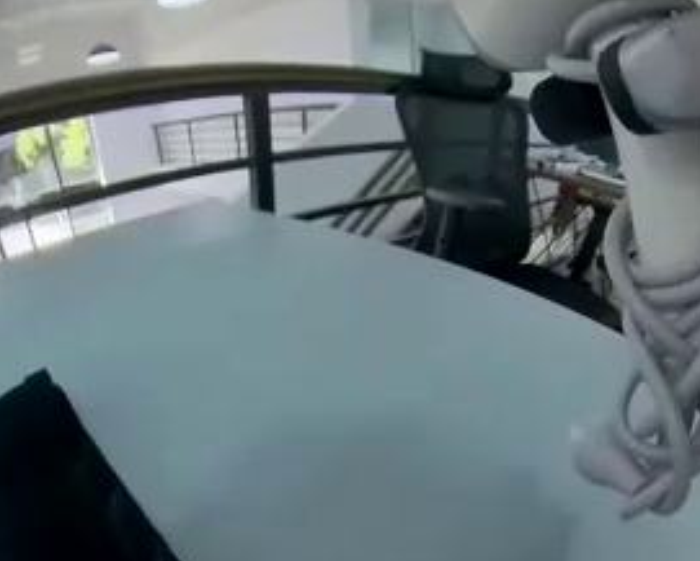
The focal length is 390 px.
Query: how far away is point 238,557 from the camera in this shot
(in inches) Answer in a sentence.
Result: The distance from the camera to point 238,557 is 4.9 inches.
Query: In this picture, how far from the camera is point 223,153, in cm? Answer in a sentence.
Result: Point 223,153 appears at a camera distance of 664.2 centimetres.
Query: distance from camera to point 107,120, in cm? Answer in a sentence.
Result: In camera coordinates, point 107,120 has a depth of 630.1 centimetres.
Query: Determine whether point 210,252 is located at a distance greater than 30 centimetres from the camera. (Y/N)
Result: Y
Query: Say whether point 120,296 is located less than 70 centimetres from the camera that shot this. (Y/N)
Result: Y
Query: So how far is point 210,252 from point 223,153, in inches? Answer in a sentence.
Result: As the crow flies, point 210,252 to point 223,153 is 267.7 inches.
